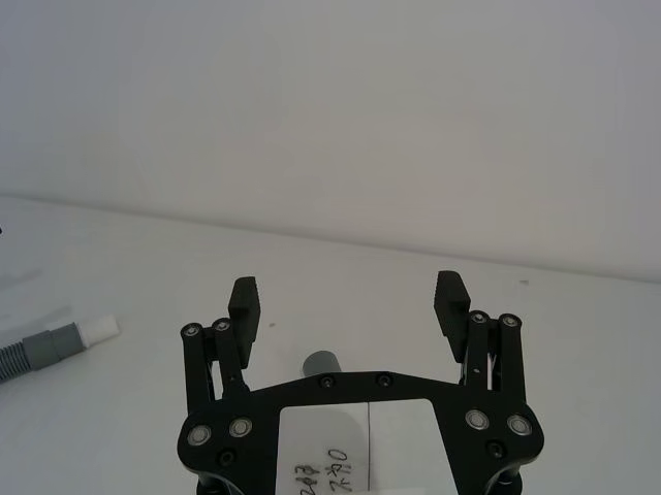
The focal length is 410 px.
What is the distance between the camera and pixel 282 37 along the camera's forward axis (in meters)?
0.383

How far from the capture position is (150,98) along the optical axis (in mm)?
440

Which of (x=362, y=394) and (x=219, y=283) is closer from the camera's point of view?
(x=362, y=394)

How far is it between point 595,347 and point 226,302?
337 mm

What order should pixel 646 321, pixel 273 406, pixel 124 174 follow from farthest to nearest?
1. pixel 124 174
2. pixel 646 321
3. pixel 273 406

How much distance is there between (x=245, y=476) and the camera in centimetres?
9.5

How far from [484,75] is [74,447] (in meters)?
0.436

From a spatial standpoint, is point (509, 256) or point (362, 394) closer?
point (362, 394)

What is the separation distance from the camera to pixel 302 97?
1.350 ft

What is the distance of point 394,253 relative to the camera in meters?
0.465

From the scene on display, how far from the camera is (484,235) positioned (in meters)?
0.459

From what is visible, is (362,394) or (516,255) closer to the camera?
(362,394)

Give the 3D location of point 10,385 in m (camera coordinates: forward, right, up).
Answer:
(0.298, -0.239, -0.102)

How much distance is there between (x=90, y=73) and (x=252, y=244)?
25.4 cm

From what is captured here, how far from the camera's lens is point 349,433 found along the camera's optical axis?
0.103m

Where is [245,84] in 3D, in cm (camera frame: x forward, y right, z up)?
(41.4, -8.9, 16.8)

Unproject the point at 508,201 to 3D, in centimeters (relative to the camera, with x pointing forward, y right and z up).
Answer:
(43.2, 18.8, 4.9)

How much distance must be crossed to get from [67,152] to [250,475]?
0.531 m

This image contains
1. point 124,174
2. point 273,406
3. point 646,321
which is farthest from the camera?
point 124,174

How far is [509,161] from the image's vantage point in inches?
16.10

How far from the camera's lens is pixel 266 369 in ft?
1.053

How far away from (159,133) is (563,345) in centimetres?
47.0

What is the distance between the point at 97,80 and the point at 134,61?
0.180ft
